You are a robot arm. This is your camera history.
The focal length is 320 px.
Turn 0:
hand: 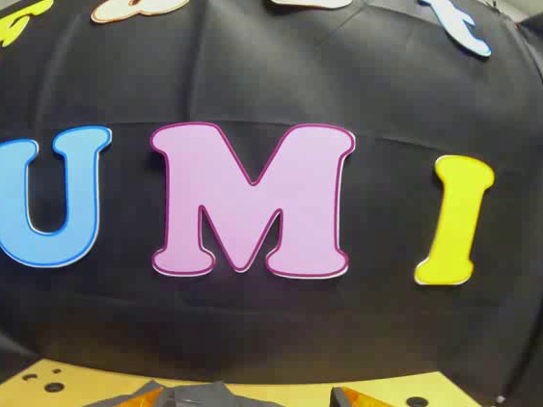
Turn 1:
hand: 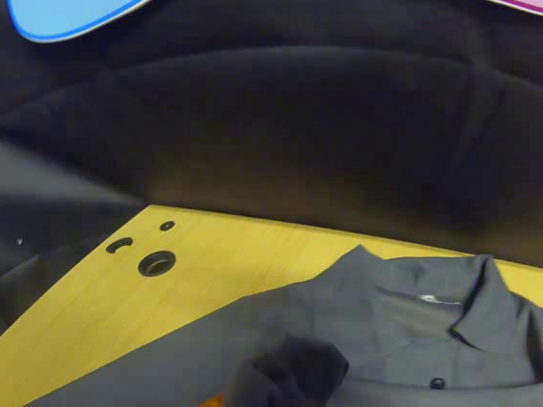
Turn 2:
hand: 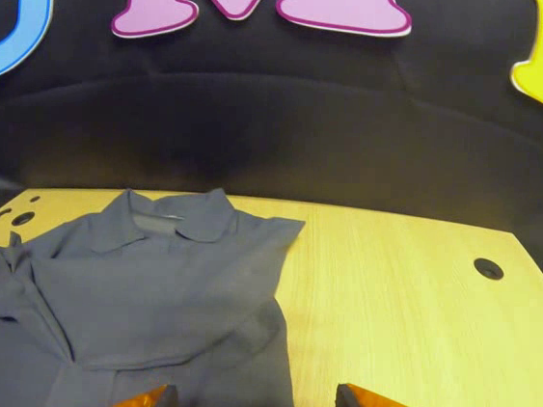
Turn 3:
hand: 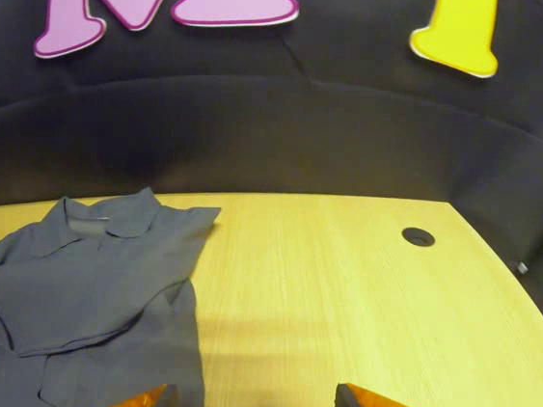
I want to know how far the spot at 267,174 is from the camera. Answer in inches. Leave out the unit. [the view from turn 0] 21.0
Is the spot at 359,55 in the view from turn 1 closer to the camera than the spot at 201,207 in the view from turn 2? yes
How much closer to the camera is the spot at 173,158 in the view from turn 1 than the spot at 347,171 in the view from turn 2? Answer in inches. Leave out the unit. 4.1
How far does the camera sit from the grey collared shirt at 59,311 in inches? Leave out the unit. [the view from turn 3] 10.2
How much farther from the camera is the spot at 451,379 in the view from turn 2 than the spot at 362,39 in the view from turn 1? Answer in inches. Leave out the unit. 1.2
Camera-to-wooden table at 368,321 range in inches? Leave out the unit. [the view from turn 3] 11.4
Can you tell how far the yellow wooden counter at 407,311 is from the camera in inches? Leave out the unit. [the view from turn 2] 12.4
